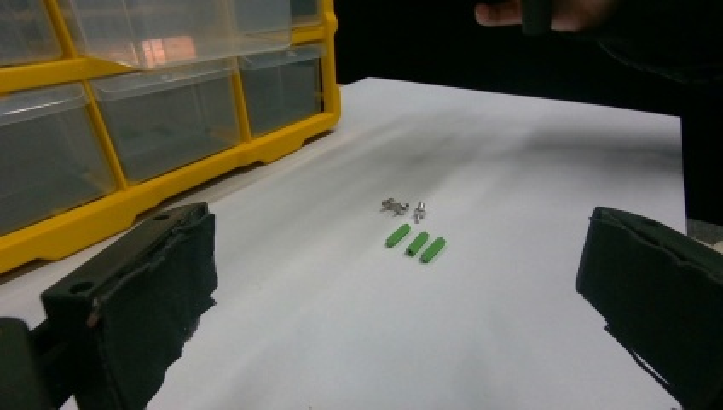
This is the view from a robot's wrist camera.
The screws near (x=399, y=205) — depth, in millimetres?

roughly 303 mm

How far back is point (x=461, y=113) relative to point (x=616, y=265), as seen by the camera, in millimetres?

roughly 440 mm

Point (x=551, y=357) is it farther from camera than point (x=278, y=269)? Answer yes or no.

no

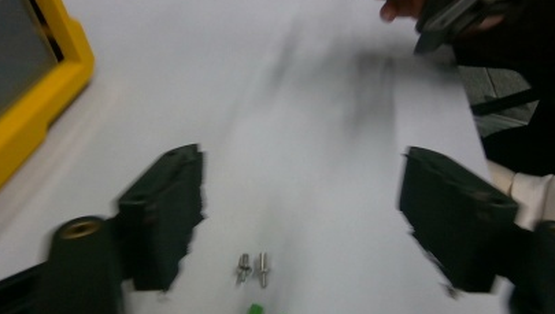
Point (x=359, y=58) — depth, in millimetres?

roughly 335 mm

How far back is point (x=506, y=54) relative to the screws near (x=263, y=269), as seen by the camera, in millimetres?

roughly 136 mm

Point (x=304, y=23) is it farther from camera than point (x=350, y=148)? Answer yes or no.

yes

